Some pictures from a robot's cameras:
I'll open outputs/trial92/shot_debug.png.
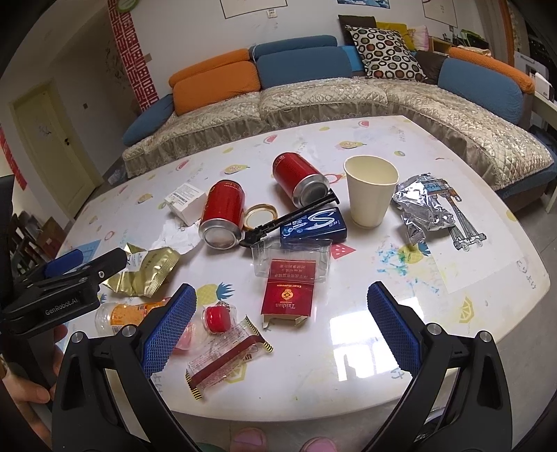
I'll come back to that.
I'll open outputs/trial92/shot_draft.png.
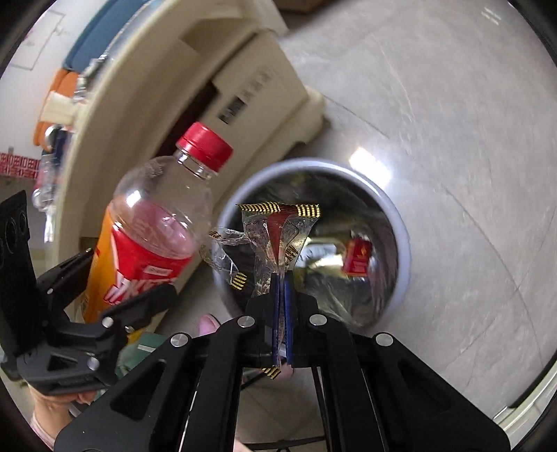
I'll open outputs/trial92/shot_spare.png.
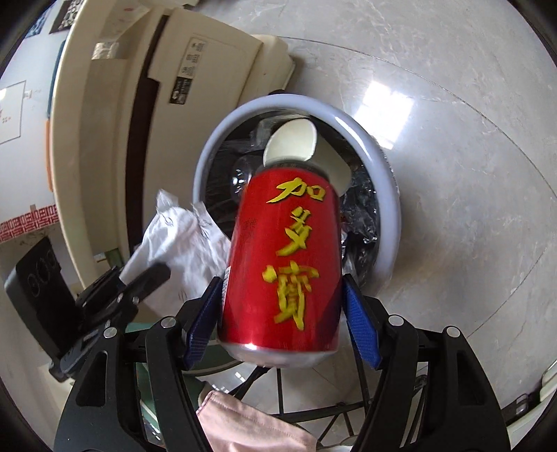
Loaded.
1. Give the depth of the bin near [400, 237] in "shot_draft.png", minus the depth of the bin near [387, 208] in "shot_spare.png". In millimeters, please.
54 mm
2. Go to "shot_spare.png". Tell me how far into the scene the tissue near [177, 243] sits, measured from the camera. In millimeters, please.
162 mm
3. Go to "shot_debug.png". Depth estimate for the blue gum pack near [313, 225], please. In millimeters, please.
296 mm
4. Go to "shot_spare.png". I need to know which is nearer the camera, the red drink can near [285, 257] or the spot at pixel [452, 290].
the red drink can near [285, 257]
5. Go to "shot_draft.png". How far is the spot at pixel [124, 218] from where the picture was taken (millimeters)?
87 mm
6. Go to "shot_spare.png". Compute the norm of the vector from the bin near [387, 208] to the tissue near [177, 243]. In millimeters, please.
163 mm
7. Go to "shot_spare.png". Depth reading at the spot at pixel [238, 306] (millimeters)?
86 mm
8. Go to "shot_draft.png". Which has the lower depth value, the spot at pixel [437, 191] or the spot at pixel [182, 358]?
the spot at pixel [182, 358]
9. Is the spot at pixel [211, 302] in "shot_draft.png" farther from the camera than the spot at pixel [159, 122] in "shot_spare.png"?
yes
